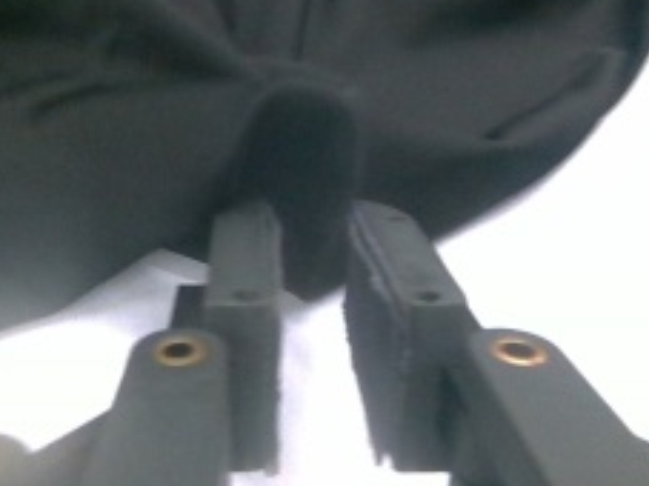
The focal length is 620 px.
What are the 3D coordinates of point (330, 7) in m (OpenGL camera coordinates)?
(0.001, 0.067, -0.174)

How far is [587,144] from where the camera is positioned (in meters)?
0.17

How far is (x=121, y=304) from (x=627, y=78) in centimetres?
15.3

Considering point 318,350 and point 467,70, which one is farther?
point 467,70

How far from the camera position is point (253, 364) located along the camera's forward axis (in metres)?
0.07

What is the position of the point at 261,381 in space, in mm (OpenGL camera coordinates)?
(-8, -16, -74)

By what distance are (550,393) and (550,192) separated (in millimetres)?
100

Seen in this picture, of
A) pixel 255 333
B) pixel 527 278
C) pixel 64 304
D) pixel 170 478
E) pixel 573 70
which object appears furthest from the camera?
pixel 573 70

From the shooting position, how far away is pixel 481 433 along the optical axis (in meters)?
0.07

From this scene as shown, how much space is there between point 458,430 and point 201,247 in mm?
61

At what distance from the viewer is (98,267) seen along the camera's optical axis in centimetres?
11.3

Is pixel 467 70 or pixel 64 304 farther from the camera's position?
pixel 467 70

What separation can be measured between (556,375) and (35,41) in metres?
0.13

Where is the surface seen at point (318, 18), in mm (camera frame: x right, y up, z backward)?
(-2, 62, -171)

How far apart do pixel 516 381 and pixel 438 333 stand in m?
0.01

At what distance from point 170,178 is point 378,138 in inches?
1.92

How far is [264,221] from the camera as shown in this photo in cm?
10.3

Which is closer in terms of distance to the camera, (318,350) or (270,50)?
(318,350)

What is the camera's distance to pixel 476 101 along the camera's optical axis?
6.64 inches

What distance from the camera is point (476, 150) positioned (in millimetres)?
148

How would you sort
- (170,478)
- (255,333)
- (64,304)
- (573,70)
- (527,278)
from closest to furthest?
(170,478)
(255,333)
(64,304)
(527,278)
(573,70)

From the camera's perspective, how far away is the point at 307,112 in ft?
0.41

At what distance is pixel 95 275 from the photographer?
4.45 inches
